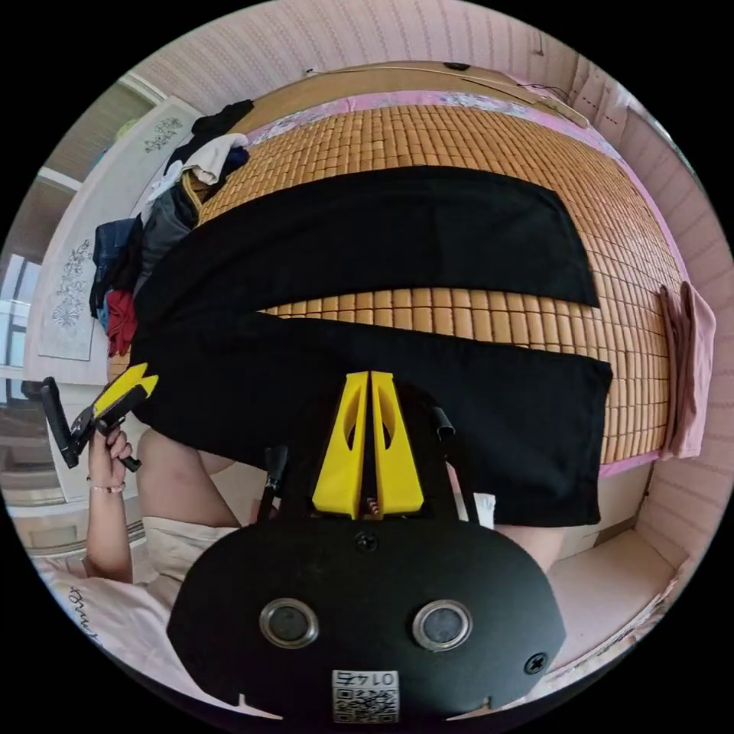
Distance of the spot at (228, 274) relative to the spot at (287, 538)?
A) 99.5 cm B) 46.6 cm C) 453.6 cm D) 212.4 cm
B)

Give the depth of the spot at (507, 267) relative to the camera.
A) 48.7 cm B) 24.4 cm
B)

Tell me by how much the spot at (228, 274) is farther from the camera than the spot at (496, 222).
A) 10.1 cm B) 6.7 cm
A)

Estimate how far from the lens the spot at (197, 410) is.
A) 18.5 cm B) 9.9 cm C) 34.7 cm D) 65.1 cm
C)

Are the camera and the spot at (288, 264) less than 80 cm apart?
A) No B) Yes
B)

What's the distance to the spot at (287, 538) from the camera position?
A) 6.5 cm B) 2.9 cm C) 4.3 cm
C)

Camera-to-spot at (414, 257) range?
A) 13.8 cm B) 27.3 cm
B)

